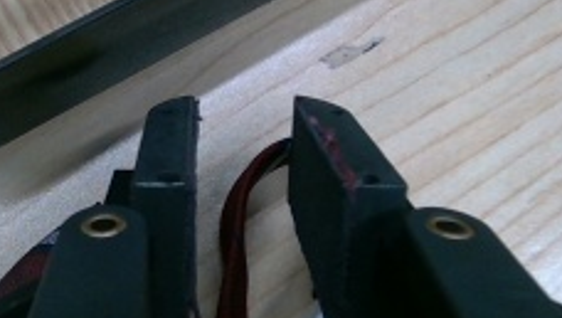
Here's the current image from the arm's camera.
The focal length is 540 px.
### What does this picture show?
Two black gripper fingers are held over a pale, grained surface, with a dark red strap-like strip curving between them and a long dark edge at the upper left.

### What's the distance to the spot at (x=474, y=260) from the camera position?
Around 0.069 m.

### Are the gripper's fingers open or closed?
Open, with a gap between

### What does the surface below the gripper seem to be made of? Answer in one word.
Wood

